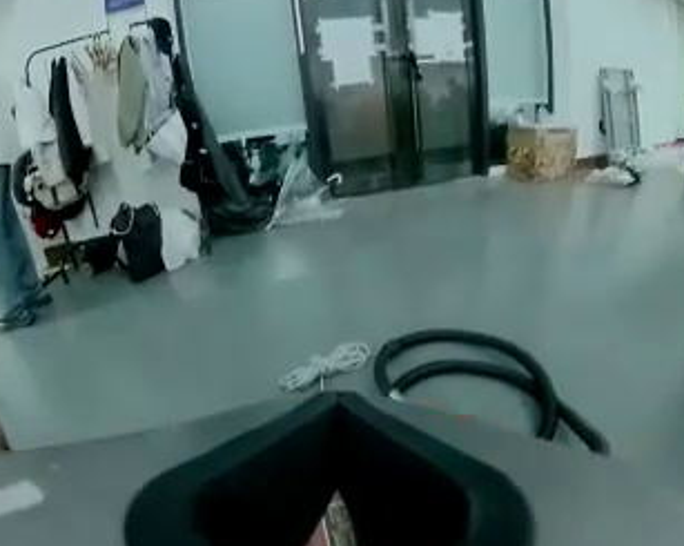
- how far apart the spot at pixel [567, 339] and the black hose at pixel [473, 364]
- Approximately 0.39 meters.
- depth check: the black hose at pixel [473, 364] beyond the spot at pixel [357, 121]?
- Nope.
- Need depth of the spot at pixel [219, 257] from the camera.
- 2.13 meters or so.
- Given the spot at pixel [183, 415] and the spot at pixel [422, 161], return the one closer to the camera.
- Pretty sure it's the spot at pixel [183, 415].
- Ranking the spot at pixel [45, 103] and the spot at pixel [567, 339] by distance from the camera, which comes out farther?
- Probably the spot at pixel [45, 103].
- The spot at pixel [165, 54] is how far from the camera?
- Estimated at 1.78 meters.
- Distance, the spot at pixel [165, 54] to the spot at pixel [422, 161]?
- My estimate is 2.35 meters.
